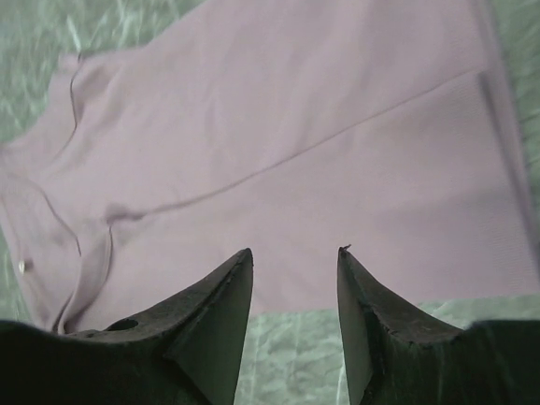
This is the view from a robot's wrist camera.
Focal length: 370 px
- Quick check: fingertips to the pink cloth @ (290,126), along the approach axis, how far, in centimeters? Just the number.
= 13.6
